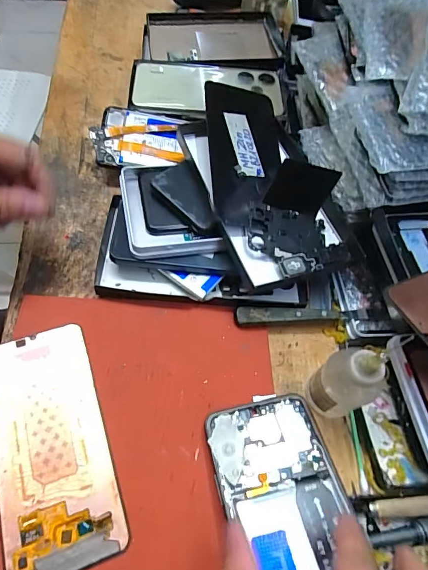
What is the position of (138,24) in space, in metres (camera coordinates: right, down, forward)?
(-0.109, -0.375, 0.519)

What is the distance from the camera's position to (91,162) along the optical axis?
0.39 meters

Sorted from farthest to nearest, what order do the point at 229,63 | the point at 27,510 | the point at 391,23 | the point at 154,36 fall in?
the point at 154,36
the point at 229,63
the point at 391,23
the point at 27,510

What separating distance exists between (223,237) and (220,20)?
35.4 cm

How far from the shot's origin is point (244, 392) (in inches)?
11.86

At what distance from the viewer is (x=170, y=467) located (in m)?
0.27

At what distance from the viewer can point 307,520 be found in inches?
9.72

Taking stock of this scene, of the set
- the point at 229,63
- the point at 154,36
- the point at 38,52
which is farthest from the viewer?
the point at 38,52

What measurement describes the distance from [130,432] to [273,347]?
131 millimetres

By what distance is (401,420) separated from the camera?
30.6 centimetres

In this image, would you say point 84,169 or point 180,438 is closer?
point 180,438

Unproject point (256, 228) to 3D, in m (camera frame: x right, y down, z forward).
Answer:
(0.035, -0.048, 0.320)

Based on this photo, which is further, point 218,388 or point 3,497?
point 218,388

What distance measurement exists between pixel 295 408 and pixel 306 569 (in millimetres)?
91

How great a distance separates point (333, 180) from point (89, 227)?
0.22 meters

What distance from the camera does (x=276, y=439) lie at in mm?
276

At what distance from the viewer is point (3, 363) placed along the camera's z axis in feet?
0.93

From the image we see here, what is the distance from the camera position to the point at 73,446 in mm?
266

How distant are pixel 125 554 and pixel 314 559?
0.369 feet

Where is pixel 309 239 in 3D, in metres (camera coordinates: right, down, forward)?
(0.078, -0.039, 0.320)

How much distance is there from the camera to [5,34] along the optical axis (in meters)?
1.49

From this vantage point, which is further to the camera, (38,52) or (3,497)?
(38,52)

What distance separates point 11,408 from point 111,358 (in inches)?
3.01
